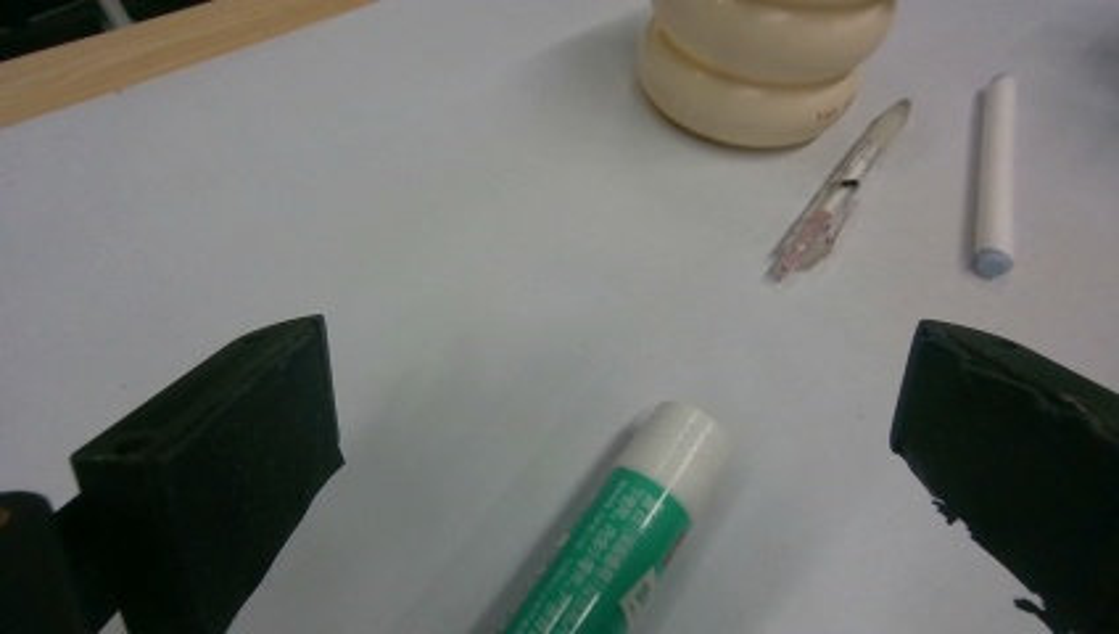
1cm wide hole, the white cap seen at column 676, row 450 pass or not no
Give me the range from the camera to the pen seen at column 808, row 241. about 22.3cm
